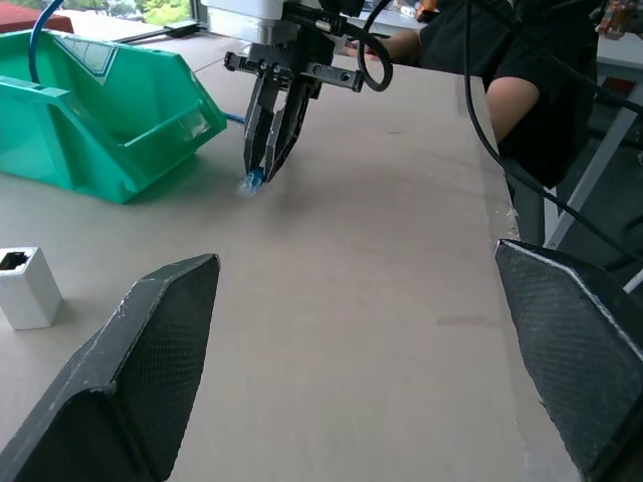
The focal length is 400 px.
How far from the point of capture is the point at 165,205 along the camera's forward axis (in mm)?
282

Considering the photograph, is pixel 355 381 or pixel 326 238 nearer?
pixel 355 381

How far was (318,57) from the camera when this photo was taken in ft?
0.88

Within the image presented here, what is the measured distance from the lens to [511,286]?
3.62 inches

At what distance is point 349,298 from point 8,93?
250mm

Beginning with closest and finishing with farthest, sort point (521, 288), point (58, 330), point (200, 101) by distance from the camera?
point (521, 288) → point (58, 330) → point (200, 101)

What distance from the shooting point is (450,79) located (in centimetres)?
66.2

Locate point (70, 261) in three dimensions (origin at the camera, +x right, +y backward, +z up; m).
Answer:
(-0.146, -0.229, -0.011)

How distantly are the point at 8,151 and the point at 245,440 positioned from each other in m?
0.28

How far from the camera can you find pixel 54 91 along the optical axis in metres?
0.24

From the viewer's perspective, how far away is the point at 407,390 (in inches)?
7.07

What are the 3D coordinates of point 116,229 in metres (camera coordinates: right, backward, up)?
(-0.134, -0.256, 0.009)

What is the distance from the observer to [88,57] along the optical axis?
34.6 cm

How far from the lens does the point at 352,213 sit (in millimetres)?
293

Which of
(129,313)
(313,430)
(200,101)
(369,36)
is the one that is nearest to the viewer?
(129,313)

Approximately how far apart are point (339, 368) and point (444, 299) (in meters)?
0.08

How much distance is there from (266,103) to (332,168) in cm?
8.6

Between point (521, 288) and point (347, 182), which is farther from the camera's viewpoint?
point (347, 182)

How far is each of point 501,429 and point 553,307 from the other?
0.388 feet

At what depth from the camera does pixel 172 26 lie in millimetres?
701

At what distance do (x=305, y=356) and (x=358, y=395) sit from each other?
3.0 cm

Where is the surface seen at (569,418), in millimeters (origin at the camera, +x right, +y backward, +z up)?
(45, -72, -32)
